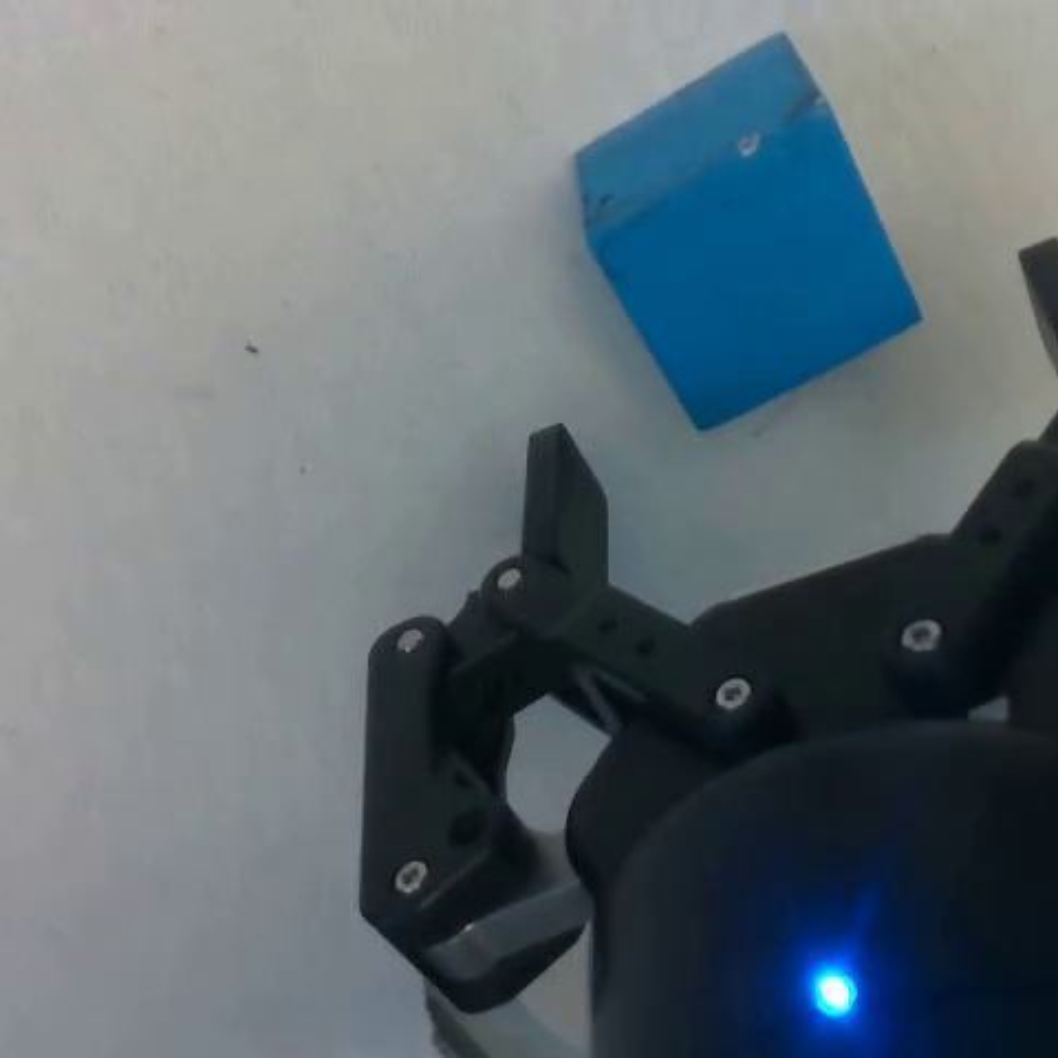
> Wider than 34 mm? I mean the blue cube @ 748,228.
yep
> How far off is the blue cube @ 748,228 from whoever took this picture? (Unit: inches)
9.8
